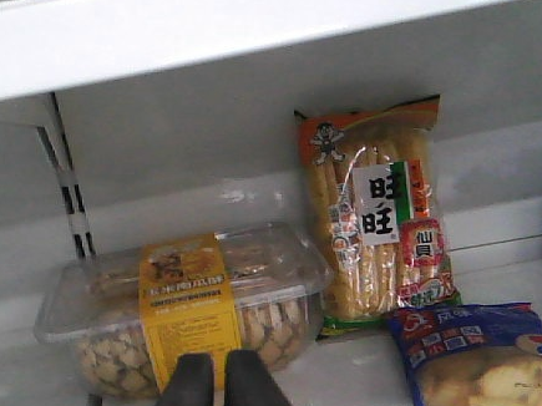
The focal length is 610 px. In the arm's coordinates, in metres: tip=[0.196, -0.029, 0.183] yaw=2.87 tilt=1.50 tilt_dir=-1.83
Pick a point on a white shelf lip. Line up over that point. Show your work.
White shelf lip: pixel (196, 14)
Where the gripper would land: below the picture
Gap right in the picture ≈ 0.005 m
Gap up in the picture ≈ 0.122 m
Picture right, in the arm's axes = (cos(yaw), sin(yaw)) = (cos(2.87), sin(2.87)) = (-0.963, 0.268)
Picture up, in the arm's axes = (-sin(yaw), cos(yaw)) = (-0.268, -0.963)
Move = gap right × picture right + gap up × picture up = 0.005 × (-0.963, 0.268) + 0.122 × (-0.268, -0.963) = (-0.038, -0.116) m
Target = tip + move = (0.196, -0.029) + (-0.038, -0.116) = (0.158, -0.145) m
Distance to move = √((-0.038)² + (-0.116)²) = 0.122 m
Lined up before the move (within 0.02 m)? 0.122 ≥ 0.02, so no
